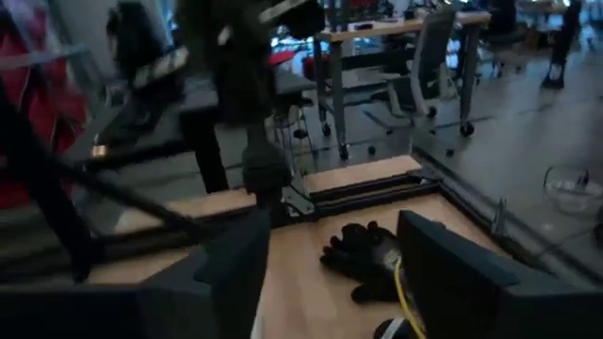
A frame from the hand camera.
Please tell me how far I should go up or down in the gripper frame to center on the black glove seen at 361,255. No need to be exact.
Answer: Down 25cm.
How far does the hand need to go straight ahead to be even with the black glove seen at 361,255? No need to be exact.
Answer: Approximately 33cm.
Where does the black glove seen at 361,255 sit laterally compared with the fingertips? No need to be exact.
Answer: Right 8cm.
